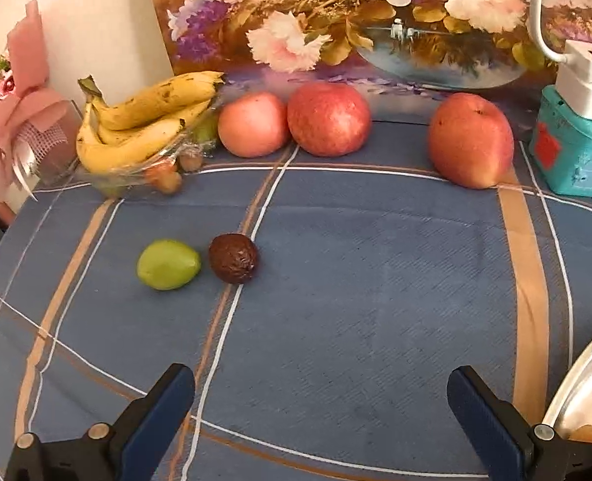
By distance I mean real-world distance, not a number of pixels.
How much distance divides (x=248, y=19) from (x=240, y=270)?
0.845 feet

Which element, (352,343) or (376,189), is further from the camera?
(376,189)

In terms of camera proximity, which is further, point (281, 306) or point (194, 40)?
point (194, 40)

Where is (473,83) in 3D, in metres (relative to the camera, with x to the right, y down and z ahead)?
(0.168, -0.161, 0.234)

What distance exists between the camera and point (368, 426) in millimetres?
142

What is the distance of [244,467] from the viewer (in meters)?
0.14

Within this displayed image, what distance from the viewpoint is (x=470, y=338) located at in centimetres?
15.3

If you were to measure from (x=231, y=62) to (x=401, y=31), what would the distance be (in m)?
0.18

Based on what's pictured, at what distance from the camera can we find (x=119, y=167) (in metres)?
0.28

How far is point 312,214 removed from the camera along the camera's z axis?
236mm

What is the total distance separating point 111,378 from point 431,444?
0.23 m

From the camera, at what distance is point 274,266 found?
217 mm

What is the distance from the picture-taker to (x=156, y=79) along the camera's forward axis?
398 millimetres

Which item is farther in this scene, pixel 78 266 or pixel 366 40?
pixel 78 266

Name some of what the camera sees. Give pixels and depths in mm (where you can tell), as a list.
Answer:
- green fruit [167, 265]: 211 mm
- pink bouquet [16, 106]
- teal box [579, 145]
- dark wrinkled fruit [233, 258]: 204 mm

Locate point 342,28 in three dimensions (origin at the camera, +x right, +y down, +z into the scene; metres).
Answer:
(0.039, -0.207, 0.241)

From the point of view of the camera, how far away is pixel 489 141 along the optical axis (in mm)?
183

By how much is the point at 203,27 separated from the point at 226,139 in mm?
145
